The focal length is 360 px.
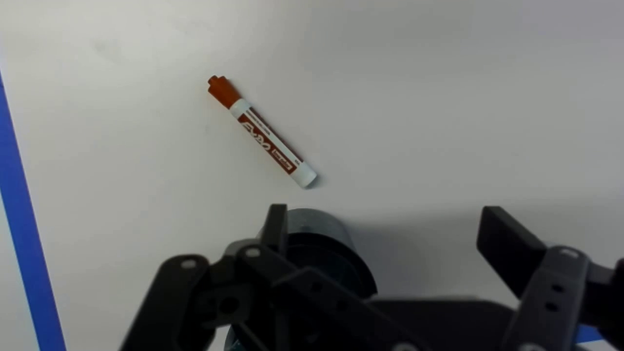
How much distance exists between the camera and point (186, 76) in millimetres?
304

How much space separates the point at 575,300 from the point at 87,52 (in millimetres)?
354

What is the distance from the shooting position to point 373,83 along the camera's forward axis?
312mm

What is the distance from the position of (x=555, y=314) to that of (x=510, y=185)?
0.28 meters

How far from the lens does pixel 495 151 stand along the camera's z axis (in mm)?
327

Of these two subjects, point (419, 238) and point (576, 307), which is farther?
point (419, 238)

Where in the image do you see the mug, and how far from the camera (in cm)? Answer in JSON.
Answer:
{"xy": [316, 222], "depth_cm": 27.6}

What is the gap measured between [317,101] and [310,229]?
4.83 inches

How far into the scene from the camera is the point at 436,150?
0.32 meters

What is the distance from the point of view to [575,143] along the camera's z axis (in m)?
0.33

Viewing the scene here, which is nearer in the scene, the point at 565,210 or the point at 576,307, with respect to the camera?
the point at 576,307

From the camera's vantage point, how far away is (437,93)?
31.6 centimetres

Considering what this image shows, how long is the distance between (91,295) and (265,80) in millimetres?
254

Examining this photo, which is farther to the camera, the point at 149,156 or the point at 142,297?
the point at 142,297

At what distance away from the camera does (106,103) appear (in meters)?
0.30

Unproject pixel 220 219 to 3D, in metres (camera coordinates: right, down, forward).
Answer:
(-0.085, 0.039, 0.326)

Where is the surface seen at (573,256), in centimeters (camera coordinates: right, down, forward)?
(8.2, 2.5, 11.3)

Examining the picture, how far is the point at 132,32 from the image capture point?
0.972ft
